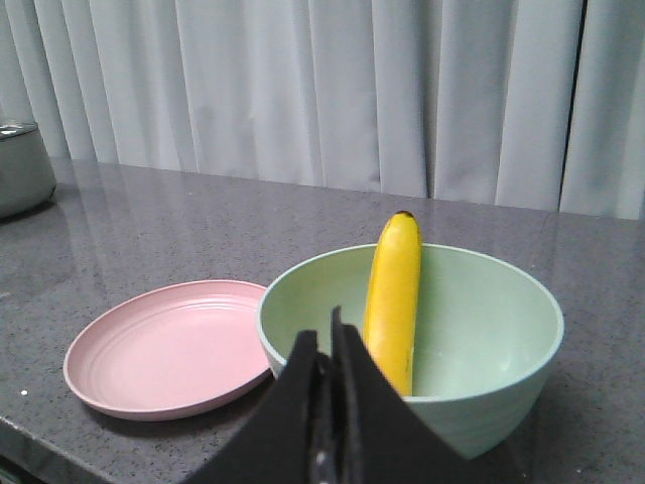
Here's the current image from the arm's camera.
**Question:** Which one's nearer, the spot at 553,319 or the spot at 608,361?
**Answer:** spot at 553,319

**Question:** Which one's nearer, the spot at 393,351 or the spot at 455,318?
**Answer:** spot at 393,351

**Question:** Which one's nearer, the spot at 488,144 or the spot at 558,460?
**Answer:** spot at 558,460

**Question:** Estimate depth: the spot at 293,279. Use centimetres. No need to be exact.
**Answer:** 39

